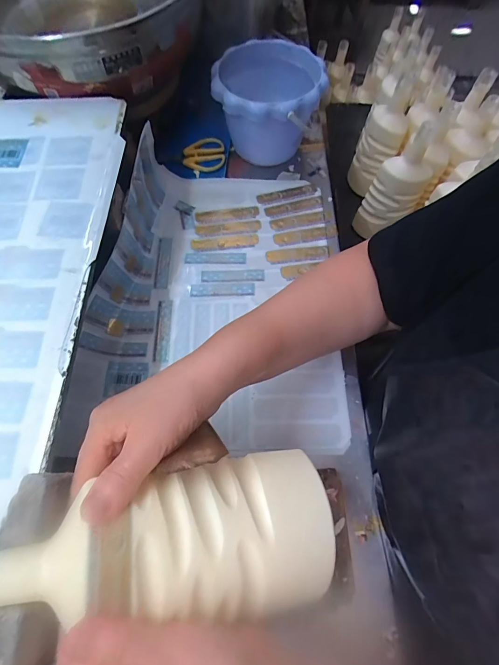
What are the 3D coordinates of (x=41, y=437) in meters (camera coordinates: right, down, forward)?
(-0.157, 0.080, 0.272)

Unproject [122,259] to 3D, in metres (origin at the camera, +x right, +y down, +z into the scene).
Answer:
(-0.148, -0.085, 0.420)

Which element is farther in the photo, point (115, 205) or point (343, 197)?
point (343, 197)

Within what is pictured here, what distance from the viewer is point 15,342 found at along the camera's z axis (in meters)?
0.304

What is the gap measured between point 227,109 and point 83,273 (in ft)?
0.975

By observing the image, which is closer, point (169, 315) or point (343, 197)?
point (169, 315)

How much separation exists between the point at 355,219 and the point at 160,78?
505 millimetres

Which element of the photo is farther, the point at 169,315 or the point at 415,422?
the point at 169,315

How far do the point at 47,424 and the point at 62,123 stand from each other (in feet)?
1.088

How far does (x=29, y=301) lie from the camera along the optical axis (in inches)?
12.58

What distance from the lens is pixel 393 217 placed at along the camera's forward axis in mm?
745

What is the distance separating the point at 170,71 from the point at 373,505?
56.4 cm

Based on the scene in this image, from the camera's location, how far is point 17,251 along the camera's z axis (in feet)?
1.118

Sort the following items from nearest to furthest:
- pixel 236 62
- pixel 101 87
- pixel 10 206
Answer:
pixel 10 206 → pixel 101 87 → pixel 236 62

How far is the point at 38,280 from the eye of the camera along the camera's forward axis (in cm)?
32.8

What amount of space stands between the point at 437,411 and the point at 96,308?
1.163 feet

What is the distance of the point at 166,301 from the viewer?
1.505 feet

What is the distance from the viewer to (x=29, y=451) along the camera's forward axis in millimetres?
268

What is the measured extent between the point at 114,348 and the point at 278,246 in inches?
9.83

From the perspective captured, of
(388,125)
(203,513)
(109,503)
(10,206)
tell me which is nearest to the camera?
(109,503)

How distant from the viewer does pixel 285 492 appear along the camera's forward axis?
264mm

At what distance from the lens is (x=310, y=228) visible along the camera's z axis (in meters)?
0.508

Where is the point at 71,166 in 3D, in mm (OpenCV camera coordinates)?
(-188, -175, 380)
